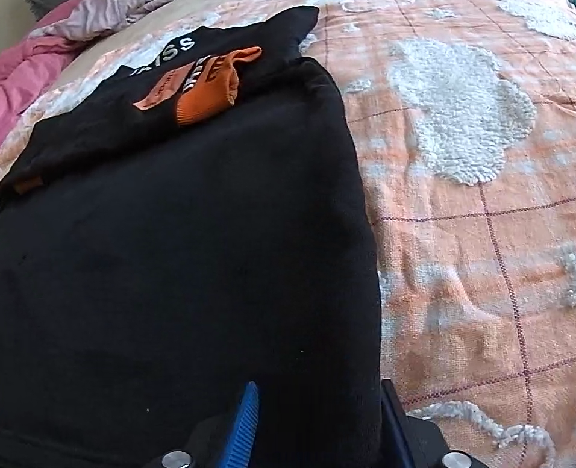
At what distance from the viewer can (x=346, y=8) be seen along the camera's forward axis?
37.2 centimetres

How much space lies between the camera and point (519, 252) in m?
0.130

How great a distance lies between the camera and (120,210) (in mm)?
220

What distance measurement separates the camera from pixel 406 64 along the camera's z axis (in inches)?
9.36

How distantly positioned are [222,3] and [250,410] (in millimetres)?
765

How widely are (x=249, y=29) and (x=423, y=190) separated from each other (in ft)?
1.072

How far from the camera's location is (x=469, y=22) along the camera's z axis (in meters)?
0.282

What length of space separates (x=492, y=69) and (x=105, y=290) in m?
0.281

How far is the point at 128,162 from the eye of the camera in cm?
26.9

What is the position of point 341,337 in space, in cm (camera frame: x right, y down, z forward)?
(1.8, 3.4, 11.9)

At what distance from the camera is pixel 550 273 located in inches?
4.67

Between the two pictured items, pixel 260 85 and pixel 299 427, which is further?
pixel 260 85

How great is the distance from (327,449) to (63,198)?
11.14 inches

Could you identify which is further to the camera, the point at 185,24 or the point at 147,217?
the point at 185,24

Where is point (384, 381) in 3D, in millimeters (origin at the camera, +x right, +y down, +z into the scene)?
(30, 45, 105)

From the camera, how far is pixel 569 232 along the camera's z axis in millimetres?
126

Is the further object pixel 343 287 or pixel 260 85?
pixel 260 85
